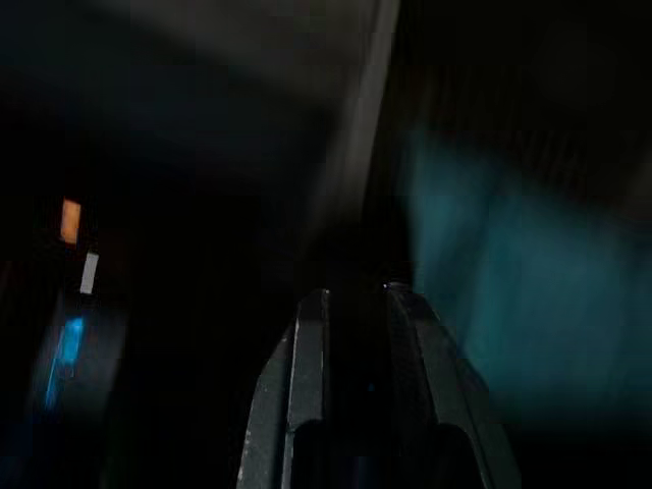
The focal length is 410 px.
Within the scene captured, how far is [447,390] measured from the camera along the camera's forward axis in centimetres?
8.1

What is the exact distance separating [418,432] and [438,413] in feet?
0.033

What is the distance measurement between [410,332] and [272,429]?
0.031 meters

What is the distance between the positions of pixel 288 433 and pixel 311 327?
2.6cm

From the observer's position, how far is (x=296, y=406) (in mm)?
70

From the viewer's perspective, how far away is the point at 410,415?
7.0 centimetres

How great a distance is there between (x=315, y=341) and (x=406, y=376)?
0.062ft

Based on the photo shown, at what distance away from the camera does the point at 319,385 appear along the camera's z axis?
72 mm

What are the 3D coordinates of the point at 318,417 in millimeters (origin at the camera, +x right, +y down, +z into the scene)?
(-2, 30, 67)

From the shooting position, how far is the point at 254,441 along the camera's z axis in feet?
0.223

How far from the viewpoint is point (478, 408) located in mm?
72

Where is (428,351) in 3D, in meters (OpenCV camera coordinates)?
(0.019, 0.022, 0.077)

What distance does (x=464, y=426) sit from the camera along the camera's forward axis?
0.077 metres

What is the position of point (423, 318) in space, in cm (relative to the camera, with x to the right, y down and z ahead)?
(1.9, 1.7, 8.3)

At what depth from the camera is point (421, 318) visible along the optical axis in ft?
0.272

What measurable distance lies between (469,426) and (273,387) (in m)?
0.037

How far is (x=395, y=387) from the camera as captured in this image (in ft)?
0.266
